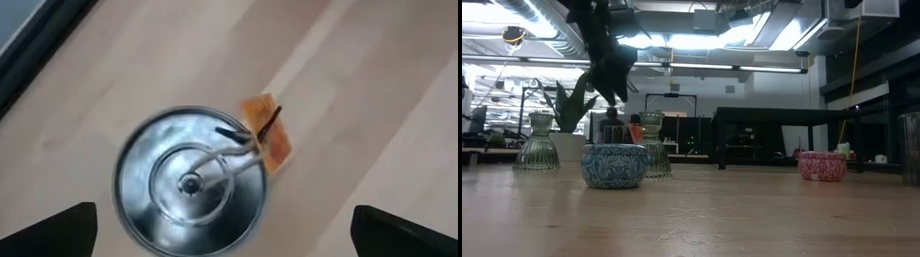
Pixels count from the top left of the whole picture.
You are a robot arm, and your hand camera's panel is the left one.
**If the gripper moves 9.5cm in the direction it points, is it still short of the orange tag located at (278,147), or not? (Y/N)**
N

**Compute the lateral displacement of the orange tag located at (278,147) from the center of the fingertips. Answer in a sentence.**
To line the gripper up with the orange tag located at (278,147), it needs to move 3.3cm right.

